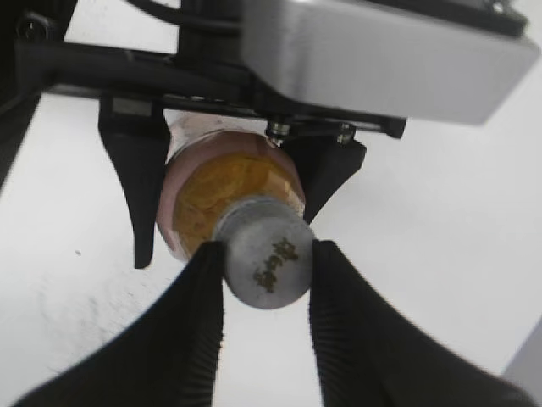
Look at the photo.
**Question:** Out of the spot at pixel (453, 140) and the spot at pixel (330, 363), which is closer in?
**Answer:** the spot at pixel (330, 363)

**Question:** Hey, which is nearer the camera, the spot at pixel (43, 173) or the spot at pixel (428, 225)?
**Answer:** the spot at pixel (43, 173)

**Question:** What's the distance from my viewpoint to the spot at pixel (147, 187)? No need to be exact.
**Answer:** 151 mm

**Question:** What depth would a depth sensor at the camera report for the spot at pixel (401, 161)? No need to be exact.
**Answer:** 363 mm

**Question:** Depth reading at the spot at pixel (478, 244)? No need to be exact.
**Answer:** 407 mm

**Question:** distance from the spot at pixel (330, 363) to the spot at pixel (147, 187)? No need to be exact.
**Answer:** 92 mm

